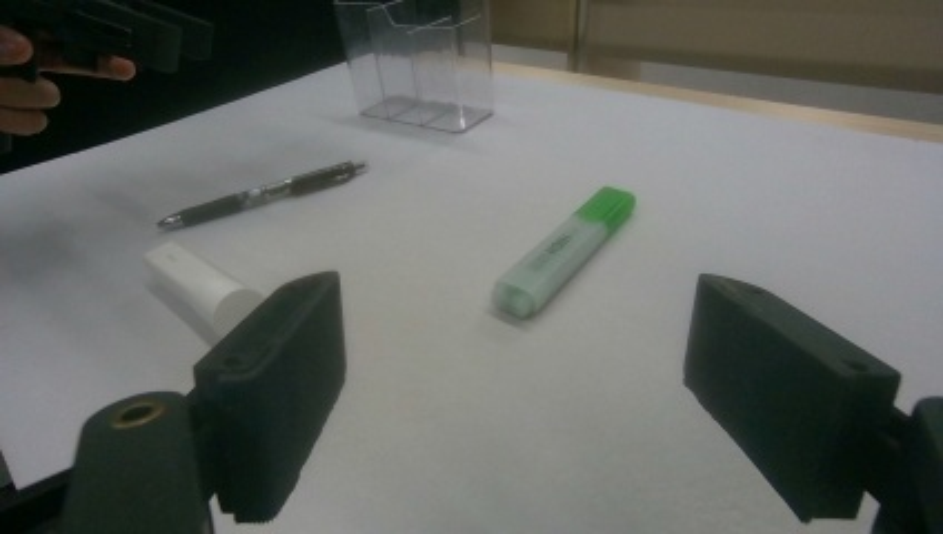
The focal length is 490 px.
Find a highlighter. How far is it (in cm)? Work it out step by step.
Location: (568, 252)
Endpoints: (548, 236), (579, 268)
Size in pixels = √((579 − 548)² + (268 − 236)²) = 45 px
Physical size ≈ 2.4 cm
Distance = focal length × physical size ÷ size in pixels = 490 × 2.4 ÷ 45 = 26.1 cm
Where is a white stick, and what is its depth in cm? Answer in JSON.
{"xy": [201, 290], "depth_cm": 23.6}
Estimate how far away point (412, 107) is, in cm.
43.5
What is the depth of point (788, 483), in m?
0.073
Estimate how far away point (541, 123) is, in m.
0.424
